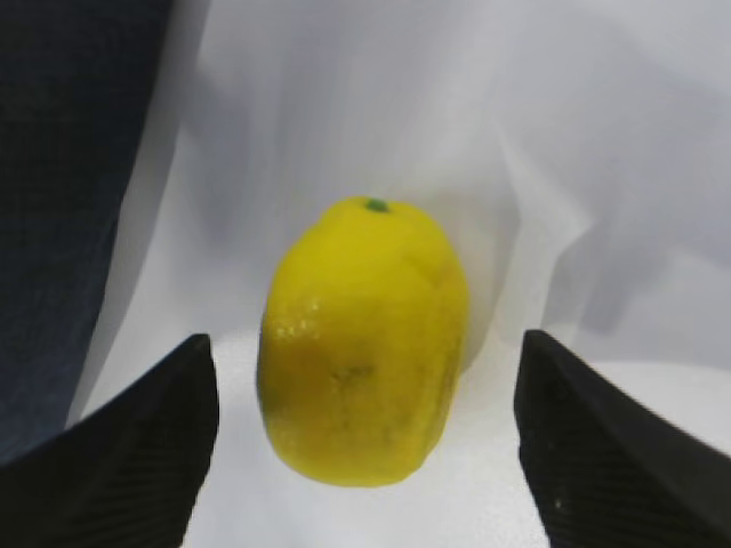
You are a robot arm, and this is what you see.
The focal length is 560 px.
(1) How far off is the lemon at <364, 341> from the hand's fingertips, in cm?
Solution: 1.5 centimetres
